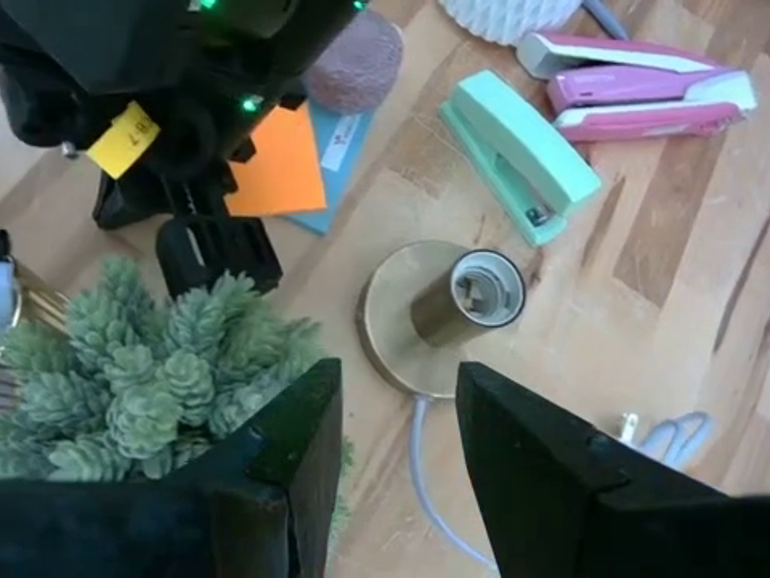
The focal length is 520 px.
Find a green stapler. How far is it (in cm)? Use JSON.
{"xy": [541, 177], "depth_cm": 31.8}
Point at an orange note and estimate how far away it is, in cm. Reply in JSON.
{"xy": [279, 175], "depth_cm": 31.9}
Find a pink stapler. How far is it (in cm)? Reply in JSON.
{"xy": [629, 89], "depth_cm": 37.0}
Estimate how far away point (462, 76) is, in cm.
38.2
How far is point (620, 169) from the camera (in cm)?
38.8
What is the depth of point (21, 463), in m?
0.158
